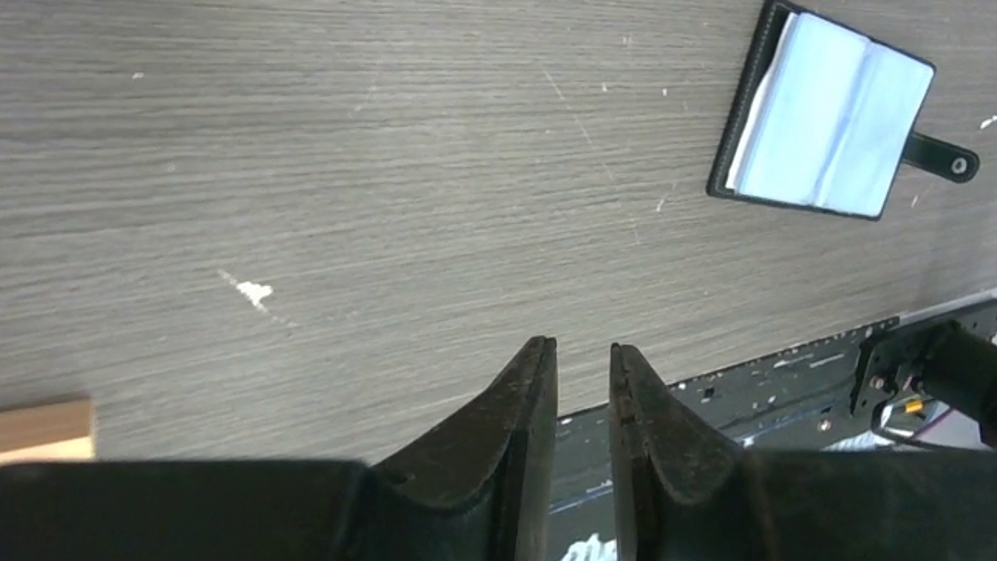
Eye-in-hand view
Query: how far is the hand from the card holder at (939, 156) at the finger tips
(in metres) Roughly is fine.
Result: 0.37
